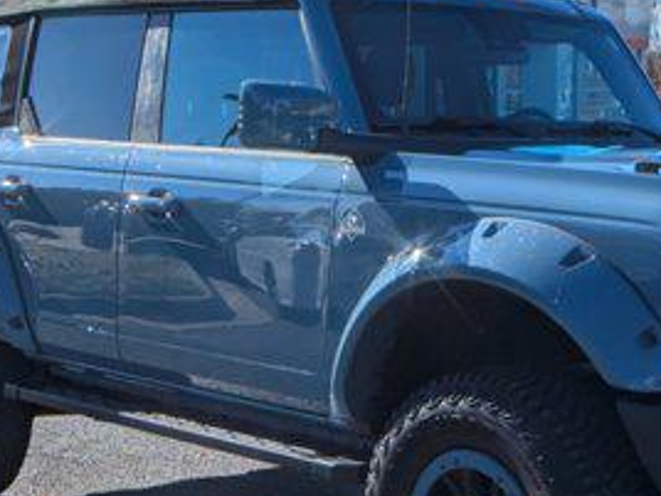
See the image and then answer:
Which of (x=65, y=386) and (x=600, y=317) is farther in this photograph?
(x=65, y=386)

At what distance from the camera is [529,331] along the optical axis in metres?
4.44

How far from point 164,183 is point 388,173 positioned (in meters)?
1.05

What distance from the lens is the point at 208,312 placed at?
203 inches

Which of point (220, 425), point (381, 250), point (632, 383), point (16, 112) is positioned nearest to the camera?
point (632, 383)

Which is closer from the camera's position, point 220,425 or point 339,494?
point 220,425

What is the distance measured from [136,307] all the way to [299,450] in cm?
90

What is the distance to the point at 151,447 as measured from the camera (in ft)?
25.3

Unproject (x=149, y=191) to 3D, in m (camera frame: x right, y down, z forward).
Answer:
(-0.63, -0.20, 5.39)

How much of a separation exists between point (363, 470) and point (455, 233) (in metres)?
0.83

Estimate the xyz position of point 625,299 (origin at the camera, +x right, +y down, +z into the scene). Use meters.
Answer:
(0.76, 0.13, 3.88)

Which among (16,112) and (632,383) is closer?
(632,383)

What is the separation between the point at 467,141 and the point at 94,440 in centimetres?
364

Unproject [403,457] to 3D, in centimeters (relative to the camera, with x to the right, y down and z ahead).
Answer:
(21, 61, 439)

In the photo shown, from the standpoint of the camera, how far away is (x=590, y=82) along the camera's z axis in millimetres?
5606

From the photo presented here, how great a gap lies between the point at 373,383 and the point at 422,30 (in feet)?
4.33

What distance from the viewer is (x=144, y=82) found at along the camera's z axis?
572 cm

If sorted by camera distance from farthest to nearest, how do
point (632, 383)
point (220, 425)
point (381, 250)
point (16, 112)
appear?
point (16, 112) > point (220, 425) > point (381, 250) > point (632, 383)

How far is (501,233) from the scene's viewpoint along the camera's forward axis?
165 inches

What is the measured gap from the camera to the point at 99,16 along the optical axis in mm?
6033

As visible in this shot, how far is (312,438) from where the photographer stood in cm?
494

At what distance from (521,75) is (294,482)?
99.0 inches

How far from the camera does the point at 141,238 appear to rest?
5412mm
